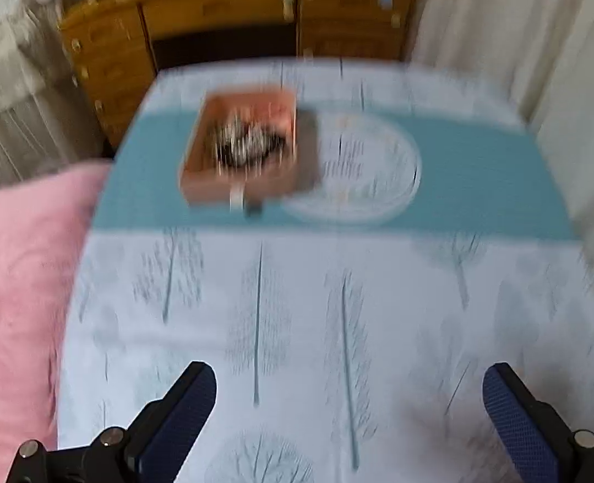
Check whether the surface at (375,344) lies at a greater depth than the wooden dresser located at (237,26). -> No
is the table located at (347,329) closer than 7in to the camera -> No
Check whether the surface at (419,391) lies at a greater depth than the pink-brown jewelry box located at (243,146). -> No
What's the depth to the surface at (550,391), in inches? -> ~10.4in
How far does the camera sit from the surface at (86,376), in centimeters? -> ~29.9cm
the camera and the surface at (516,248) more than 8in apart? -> Yes
